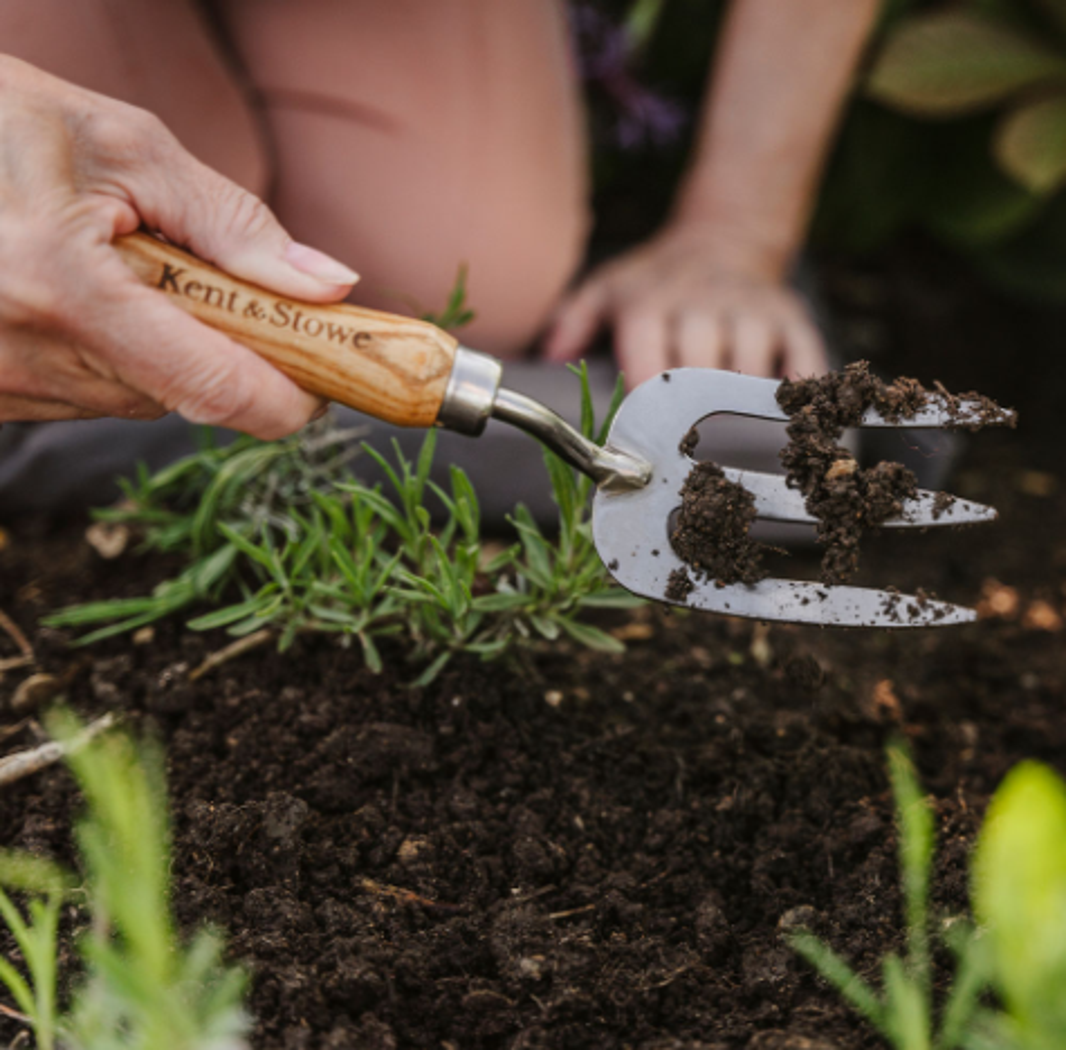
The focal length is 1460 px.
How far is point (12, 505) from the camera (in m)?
0.595
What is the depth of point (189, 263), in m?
0.424
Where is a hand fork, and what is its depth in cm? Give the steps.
Pixel: (620, 470)
Edge pixels: (122, 254), (970, 611)
Apparent size = √((970 - 122)² + (611 - 254)²) = 920 px
Actual size ≈ 27.0 cm
Depth = focal length · actual size / apparent size = 1460 · 27.0 / 920 = 42.8 cm
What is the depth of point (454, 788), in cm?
45.9
